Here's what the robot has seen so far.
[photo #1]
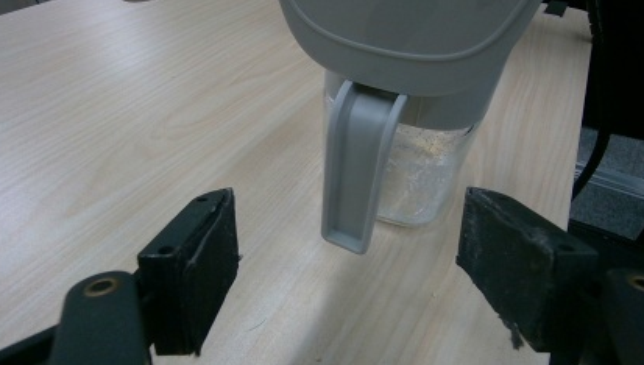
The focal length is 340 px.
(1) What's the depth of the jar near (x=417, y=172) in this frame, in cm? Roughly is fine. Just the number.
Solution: 16
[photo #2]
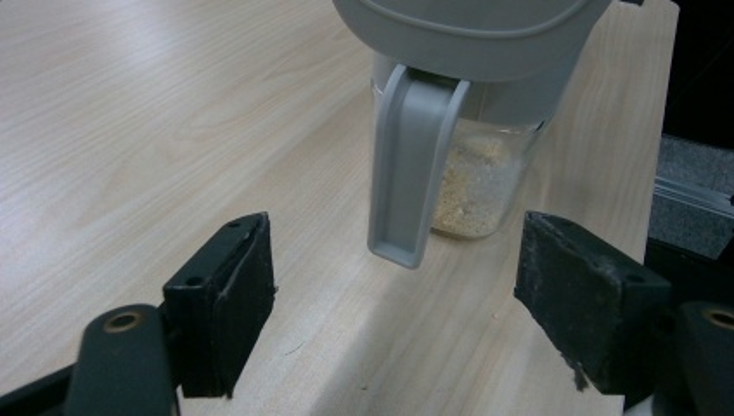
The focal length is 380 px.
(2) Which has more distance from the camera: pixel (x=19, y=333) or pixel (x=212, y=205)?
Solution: pixel (x=212, y=205)
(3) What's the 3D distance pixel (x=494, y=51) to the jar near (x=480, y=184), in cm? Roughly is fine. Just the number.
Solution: 7
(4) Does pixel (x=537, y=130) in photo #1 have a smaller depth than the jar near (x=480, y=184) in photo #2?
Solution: no
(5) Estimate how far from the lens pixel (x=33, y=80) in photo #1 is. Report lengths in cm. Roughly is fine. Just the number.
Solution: 29
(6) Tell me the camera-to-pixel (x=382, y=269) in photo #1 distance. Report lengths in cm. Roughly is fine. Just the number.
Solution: 17
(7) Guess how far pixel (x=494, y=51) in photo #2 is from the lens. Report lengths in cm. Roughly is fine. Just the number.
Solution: 10
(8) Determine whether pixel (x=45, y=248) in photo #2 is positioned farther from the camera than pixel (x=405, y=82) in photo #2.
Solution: yes
